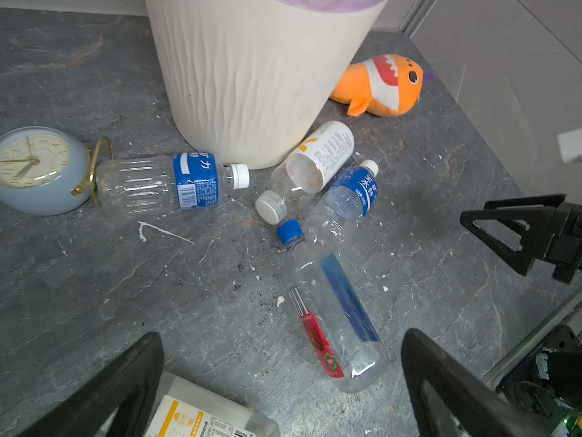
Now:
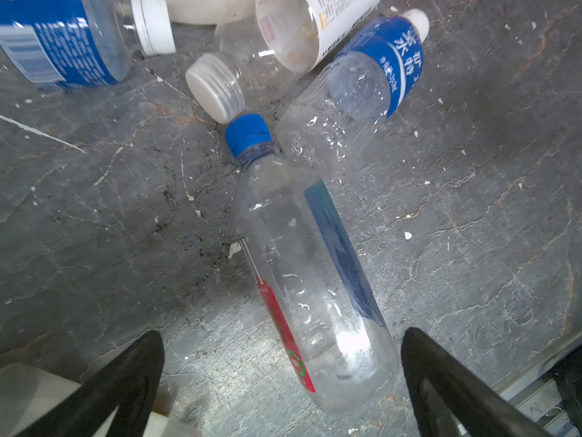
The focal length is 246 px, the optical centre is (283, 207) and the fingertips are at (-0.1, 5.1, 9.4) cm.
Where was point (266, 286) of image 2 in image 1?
[310, 314]
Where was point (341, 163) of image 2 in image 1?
[341, 244]
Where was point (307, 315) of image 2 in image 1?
[335, 331]
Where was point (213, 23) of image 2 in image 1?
[260, 167]
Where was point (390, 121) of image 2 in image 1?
[364, 217]
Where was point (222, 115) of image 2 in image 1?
[276, 220]
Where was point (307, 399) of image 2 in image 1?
[335, 405]
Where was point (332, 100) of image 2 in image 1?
[333, 211]
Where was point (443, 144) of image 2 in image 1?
[398, 229]
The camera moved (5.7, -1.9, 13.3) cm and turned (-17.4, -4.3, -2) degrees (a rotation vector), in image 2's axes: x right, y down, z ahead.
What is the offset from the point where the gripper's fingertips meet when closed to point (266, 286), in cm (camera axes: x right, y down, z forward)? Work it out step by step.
Match in image 1: (310, 314)
Lens distortion: small
Without the rotation = (310, 314) rotated by (17.4, 4.3, 2) degrees = (324, 235)
Disparity in x = 324 − 266 = 58 px
Pixels from centre = 324 − 283 = 41 px
Depth = (focal length × move right − pixels from centre × move ahead) ÷ disparity = (246 × 5.7 − 41 × 13.3) ÷ 58 = (1402.2 − 545.3) ÷ 58 = 856.9 ÷ 58 = 14.8 cm
Right of the camera ≈ -1.0 cm
Down from the camera ≈ 4.4 cm
From the fingertips = (right, down, depth) − fingertips = (-1.0, 4.4, 14.8) − (-0.1, 5.1, 9.4) = (-0.9, -0.7, 5.4) cm
Between the fingers? no
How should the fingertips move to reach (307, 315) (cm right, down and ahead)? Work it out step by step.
Match in image 1: (335, 331)
Lens distortion: small, but non-square pixels can throw off triangulation
Depth ≈ 13.8 cm
Right of the camera ≈ 1.4 cm
Down from the camera ≈ 5.7 cm
From the fingertips = (right, down, depth) − fingertips = (1.4, 5.7, 13.8) − (-0.1, 5.1, 9.4) = (1.5, 0.6, 4.4) cm
Between the fingers? no
